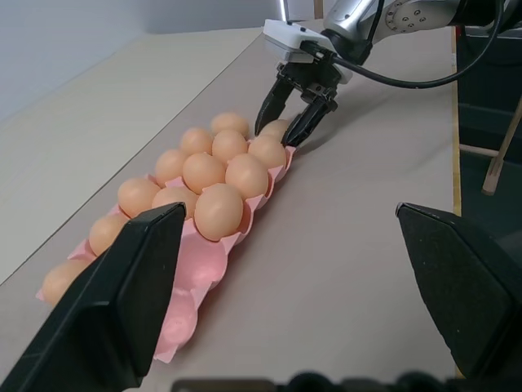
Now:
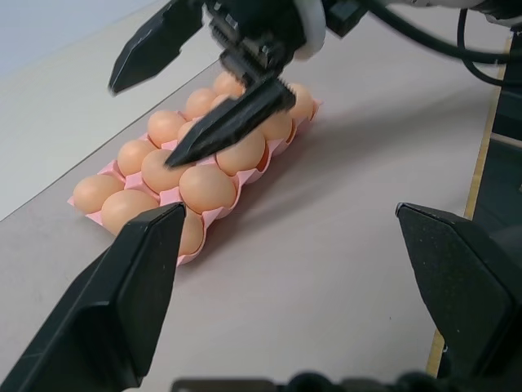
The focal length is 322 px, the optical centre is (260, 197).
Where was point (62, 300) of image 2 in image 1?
on the gripper
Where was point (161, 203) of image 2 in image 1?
hidden
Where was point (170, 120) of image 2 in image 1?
[140, 189]
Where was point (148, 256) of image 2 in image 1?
on the gripper
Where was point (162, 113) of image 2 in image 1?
[131, 182]
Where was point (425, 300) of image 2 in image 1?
on the gripper
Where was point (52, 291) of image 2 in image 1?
out of view
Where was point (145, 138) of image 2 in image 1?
[116, 211]
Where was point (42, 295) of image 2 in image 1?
out of view
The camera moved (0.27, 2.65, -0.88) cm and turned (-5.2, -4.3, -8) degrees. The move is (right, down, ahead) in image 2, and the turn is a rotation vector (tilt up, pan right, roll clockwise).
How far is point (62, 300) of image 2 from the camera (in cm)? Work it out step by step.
Match in image 1: it moves with the camera, so can't triangulate
Estimated depth ≈ 6.1 cm
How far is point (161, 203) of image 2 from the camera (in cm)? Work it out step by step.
Match in image 1: hidden, so can't triangulate
Estimated depth ≈ 25.0 cm
